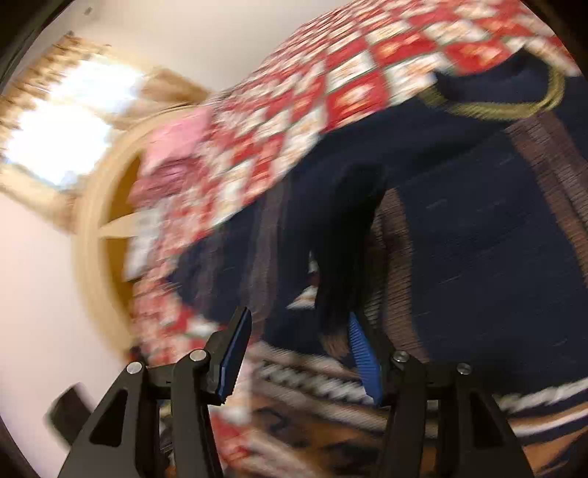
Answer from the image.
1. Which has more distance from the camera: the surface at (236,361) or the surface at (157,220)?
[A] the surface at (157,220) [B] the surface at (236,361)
A
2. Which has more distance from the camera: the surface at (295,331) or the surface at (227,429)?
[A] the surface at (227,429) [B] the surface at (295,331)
A
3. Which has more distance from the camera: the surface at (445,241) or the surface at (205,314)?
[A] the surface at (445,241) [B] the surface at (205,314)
B
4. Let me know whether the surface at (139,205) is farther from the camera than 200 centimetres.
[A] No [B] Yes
A
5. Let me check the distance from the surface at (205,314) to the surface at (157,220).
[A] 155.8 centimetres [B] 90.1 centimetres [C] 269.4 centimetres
B
